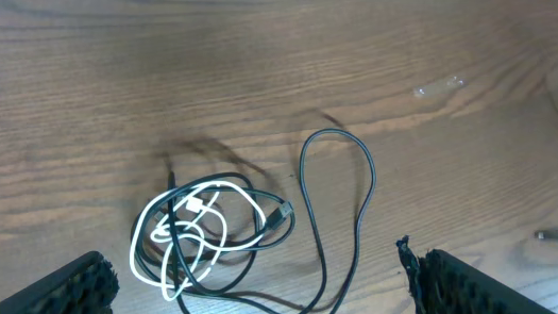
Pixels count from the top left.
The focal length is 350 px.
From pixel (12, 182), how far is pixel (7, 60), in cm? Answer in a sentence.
The direct distance between pixel (12, 182) and pixel (7, 60) works out to 12.6 centimeters.
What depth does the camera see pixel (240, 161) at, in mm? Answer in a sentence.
From the viewpoint of this photo, pixel (240, 161) is 383 millimeters away.
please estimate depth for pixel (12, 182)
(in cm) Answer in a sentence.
Looking through the camera, pixel (12, 182) is about 32.1 centimeters away.
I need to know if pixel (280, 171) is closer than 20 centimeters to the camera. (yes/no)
No.
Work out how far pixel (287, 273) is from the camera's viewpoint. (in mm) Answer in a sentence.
The z-distance from the camera to pixel (287, 273) is 376 millimeters.
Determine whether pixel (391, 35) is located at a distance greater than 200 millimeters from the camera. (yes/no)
Yes.
